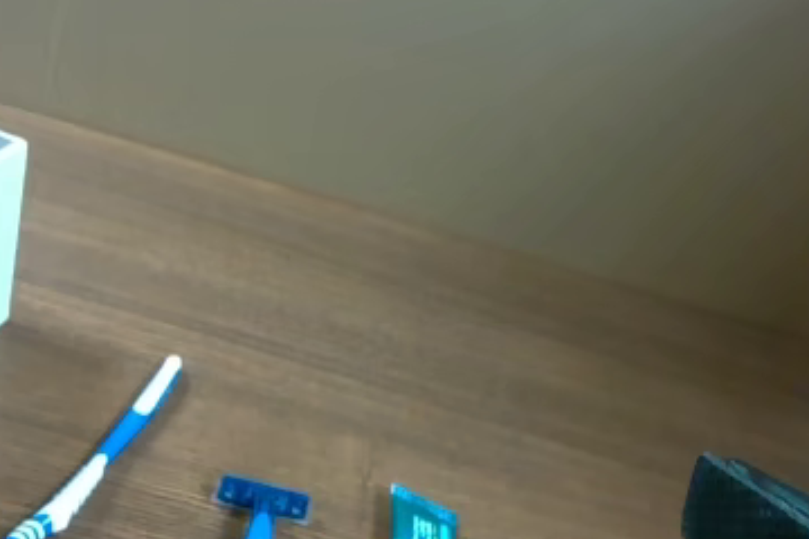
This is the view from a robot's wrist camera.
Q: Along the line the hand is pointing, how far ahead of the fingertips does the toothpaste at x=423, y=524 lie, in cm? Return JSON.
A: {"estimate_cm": 16.9}
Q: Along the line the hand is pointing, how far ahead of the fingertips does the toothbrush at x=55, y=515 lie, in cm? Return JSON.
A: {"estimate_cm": 13.1}
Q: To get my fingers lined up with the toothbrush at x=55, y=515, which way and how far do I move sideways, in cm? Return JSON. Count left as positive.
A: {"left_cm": 11.4}
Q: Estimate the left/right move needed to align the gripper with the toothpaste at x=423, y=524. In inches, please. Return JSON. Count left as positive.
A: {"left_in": -1.2}
